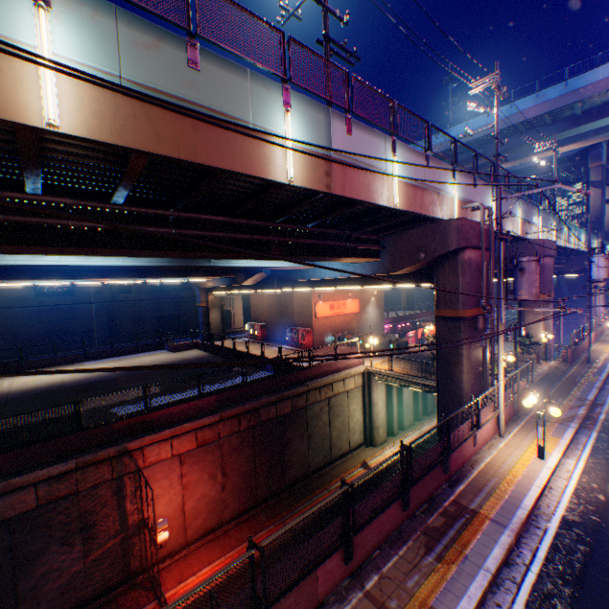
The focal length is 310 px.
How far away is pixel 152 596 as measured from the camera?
1285 centimetres

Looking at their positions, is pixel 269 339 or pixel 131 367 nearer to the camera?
pixel 131 367

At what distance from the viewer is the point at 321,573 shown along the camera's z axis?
6.30 m

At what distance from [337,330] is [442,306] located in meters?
19.1

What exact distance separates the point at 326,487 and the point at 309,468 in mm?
1665

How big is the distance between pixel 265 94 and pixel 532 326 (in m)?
25.7

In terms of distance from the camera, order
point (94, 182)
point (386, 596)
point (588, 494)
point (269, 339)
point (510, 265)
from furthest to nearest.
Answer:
1. point (269, 339)
2. point (510, 265)
3. point (588, 494)
4. point (94, 182)
5. point (386, 596)

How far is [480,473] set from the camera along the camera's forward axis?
10273mm

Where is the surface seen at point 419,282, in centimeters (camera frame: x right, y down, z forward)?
(625, -120, 1666)

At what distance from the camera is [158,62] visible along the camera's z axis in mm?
6175

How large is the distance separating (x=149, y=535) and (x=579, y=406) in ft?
70.2

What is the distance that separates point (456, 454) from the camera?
33.9 ft

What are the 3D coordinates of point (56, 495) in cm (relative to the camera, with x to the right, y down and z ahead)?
(-953, 732, 1178)

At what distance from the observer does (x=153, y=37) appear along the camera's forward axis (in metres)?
6.11

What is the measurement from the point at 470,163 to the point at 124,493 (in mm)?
52526

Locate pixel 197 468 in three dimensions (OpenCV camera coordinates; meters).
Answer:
(-5.38, 8.21, 15.37)

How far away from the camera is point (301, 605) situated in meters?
5.96

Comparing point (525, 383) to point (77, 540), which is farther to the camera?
point (525, 383)

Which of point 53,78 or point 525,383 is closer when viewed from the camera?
point 53,78

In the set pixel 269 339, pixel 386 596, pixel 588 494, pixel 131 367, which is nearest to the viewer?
pixel 131 367

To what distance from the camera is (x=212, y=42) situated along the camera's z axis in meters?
6.74

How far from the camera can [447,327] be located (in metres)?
14.9

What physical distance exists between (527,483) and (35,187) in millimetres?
15887
